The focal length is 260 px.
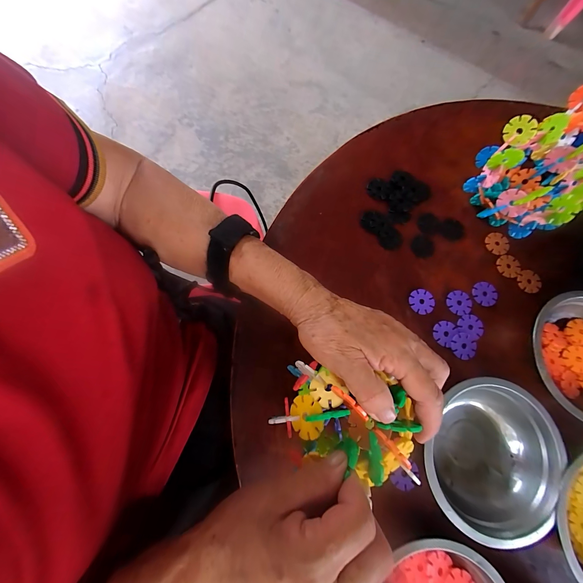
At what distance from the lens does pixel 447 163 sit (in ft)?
1.247

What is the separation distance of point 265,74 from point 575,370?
50.86 inches

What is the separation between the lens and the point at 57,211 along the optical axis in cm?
14.9

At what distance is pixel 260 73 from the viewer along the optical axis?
104.6 centimetres

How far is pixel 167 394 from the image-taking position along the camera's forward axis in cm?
23.9

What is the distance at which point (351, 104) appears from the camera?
1.029 m

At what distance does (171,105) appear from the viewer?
996 mm

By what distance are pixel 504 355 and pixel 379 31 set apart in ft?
4.758

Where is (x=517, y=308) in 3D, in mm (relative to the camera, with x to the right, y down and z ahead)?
(289, 22, 335)

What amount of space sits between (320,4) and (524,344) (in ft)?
4.979

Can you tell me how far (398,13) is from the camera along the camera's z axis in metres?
1.228

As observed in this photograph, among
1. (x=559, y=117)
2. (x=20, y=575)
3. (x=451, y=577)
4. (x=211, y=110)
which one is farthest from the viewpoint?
(x=211, y=110)

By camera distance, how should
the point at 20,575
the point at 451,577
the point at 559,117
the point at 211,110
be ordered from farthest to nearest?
1. the point at 211,110
2. the point at 559,117
3. the point at 451,577
4. the point at 20,575

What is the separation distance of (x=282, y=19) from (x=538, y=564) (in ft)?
5.570

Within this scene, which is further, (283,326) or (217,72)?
(217,72)

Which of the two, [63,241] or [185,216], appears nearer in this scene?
[63,241]

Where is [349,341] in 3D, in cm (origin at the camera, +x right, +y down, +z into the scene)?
(4.0, 3.4, 18.0)

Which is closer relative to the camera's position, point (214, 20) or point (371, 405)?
point (371, 405)

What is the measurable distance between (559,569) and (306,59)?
1.533 metres

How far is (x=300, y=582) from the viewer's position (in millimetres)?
123

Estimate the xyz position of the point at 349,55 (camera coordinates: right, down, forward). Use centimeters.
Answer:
(24.8, -100.8, 111.8)

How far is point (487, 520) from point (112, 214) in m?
0.448

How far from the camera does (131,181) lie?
0.219 metres
